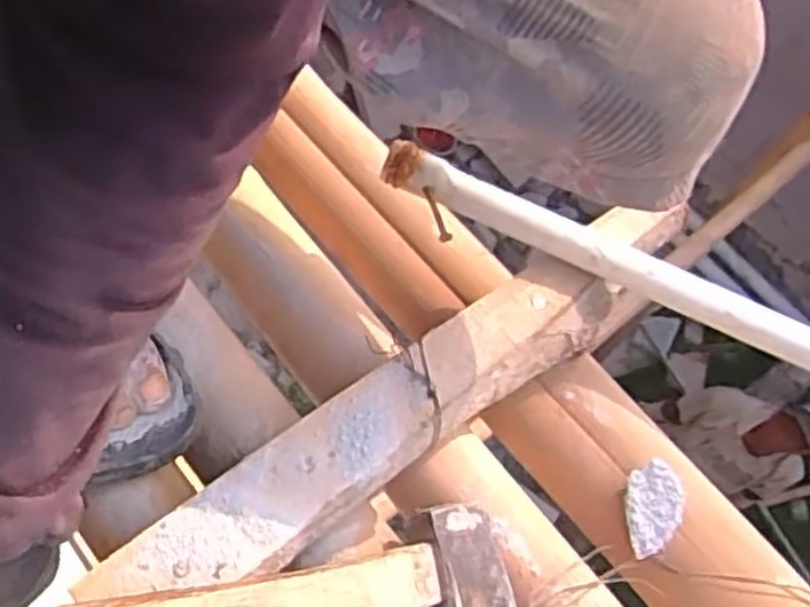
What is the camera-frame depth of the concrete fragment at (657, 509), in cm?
47.1
